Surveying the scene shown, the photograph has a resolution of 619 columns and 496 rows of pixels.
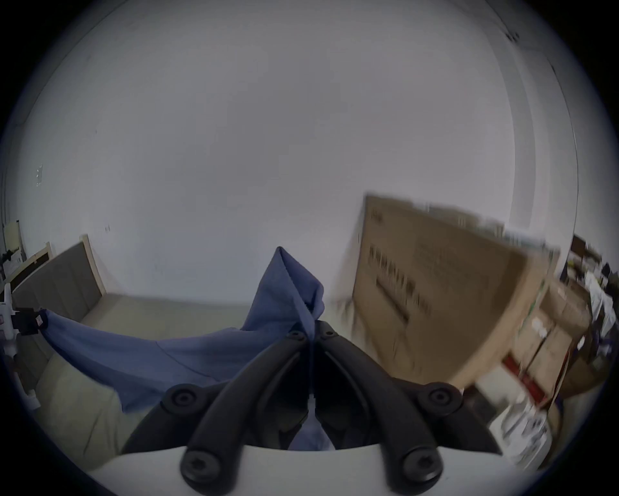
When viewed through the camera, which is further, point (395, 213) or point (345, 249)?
point (345, 249)

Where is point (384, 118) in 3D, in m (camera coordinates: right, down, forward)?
(0.293, -0.510, 0.562)

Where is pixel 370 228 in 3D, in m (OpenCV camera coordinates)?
(0.227, -0.074, 0.653)

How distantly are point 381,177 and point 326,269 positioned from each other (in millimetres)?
441

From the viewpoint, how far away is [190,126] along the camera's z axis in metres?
0.487

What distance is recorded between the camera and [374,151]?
612 mm

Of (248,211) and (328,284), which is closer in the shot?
(248,211)

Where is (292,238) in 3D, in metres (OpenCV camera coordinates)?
(-0.065, -0.039, 0.704)

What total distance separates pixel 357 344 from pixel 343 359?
0.595 m

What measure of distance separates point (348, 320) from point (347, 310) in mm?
64

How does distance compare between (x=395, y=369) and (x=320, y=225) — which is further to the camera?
(x=320, y=225)

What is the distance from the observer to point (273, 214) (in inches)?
25.99

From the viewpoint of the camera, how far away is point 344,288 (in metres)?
0.822

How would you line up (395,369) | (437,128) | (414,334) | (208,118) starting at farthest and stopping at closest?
(437,128), (208,118), (395,369), (414,334)

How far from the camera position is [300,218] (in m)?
0.679

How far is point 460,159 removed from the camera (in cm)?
63.5

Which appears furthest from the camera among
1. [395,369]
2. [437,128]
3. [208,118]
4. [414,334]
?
[437,128]

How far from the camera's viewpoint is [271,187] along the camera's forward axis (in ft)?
2.047

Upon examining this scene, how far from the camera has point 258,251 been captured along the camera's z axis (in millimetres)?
704

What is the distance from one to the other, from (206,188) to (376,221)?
0.627 m

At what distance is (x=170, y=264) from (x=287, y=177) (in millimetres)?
637

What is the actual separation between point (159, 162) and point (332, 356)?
2.752 feet

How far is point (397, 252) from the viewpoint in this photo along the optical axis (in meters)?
0.479
